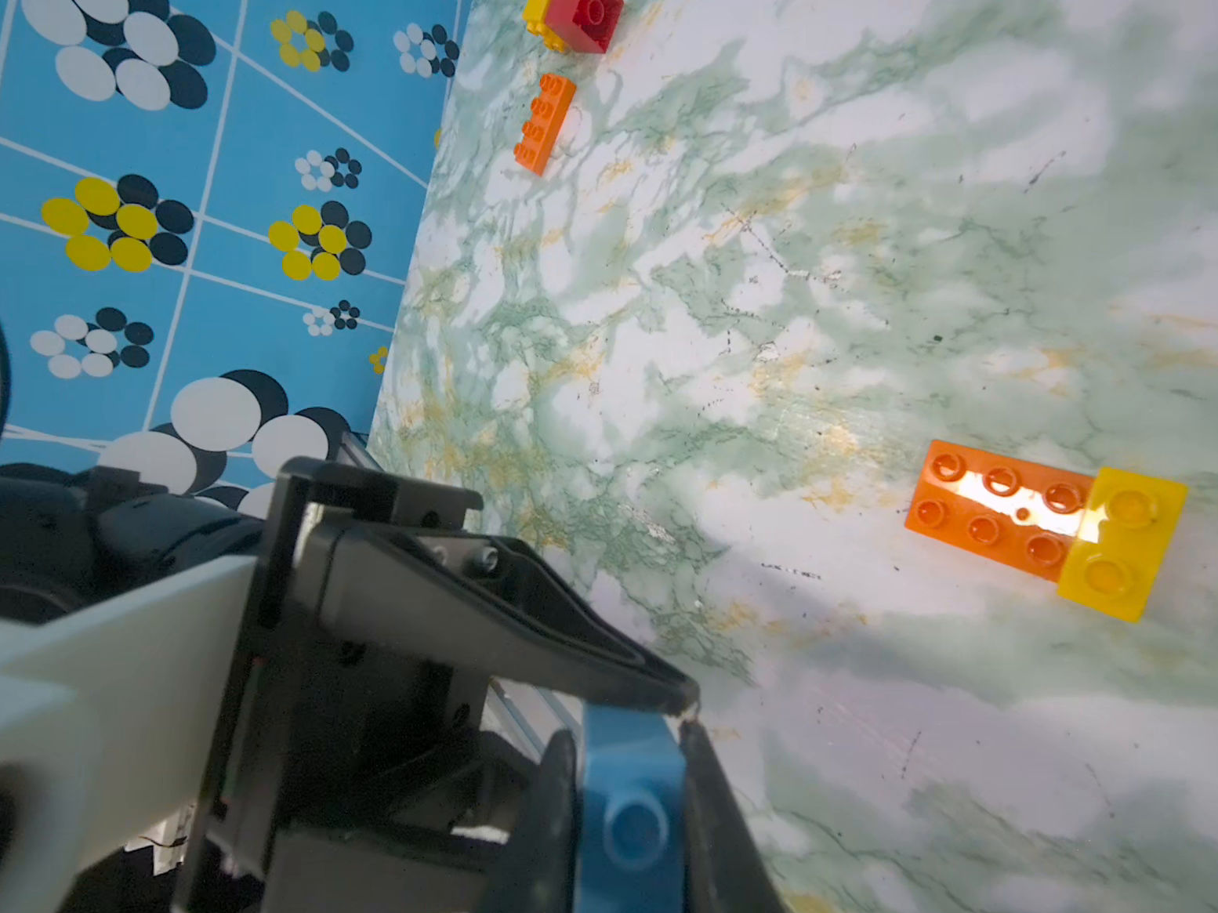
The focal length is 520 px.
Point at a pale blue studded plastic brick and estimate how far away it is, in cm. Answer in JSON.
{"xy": [632, 860], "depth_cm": 7.4}
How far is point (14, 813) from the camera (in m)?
0.07
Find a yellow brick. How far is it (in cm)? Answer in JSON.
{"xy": [1133, 511], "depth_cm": 12.3}
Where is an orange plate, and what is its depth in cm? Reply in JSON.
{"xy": [1002, 507], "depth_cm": 17.2}
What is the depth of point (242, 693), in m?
0.12
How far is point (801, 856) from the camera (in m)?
0.21
